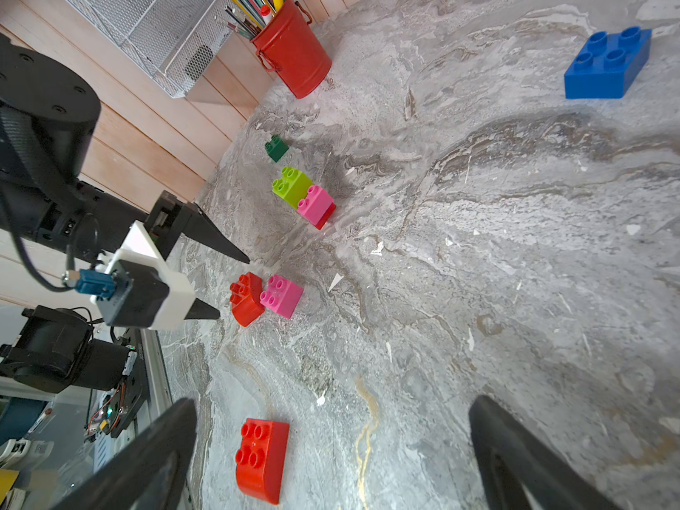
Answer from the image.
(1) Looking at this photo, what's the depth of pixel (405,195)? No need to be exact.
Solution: 27 cm.
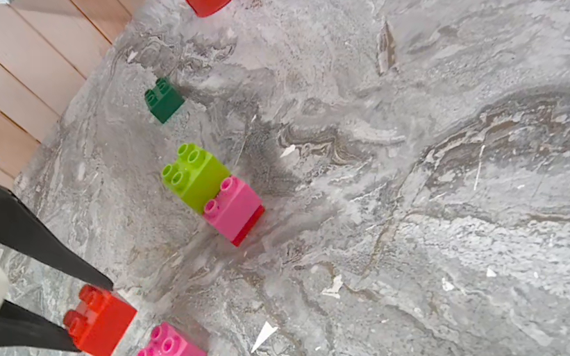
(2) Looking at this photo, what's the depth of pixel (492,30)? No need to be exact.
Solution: 30 cm.
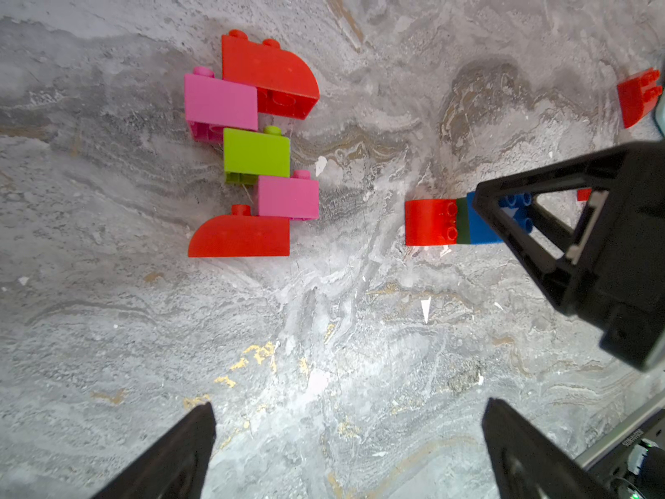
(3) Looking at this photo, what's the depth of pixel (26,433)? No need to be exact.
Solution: 14 cm.
